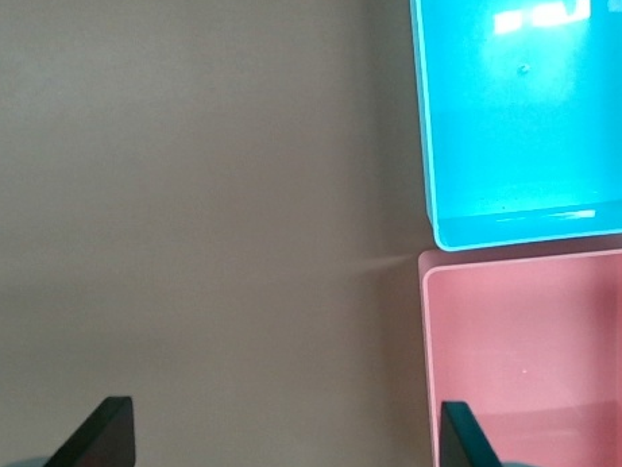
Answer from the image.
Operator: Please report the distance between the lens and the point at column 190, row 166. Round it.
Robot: 57cm.
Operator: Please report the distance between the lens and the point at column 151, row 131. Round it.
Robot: 57cm.
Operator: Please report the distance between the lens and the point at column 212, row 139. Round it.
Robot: 57cm.
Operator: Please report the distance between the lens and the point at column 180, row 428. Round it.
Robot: 64cm.
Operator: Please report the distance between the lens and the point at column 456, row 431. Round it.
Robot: 13cm.
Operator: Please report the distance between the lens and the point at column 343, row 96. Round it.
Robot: 55cm.
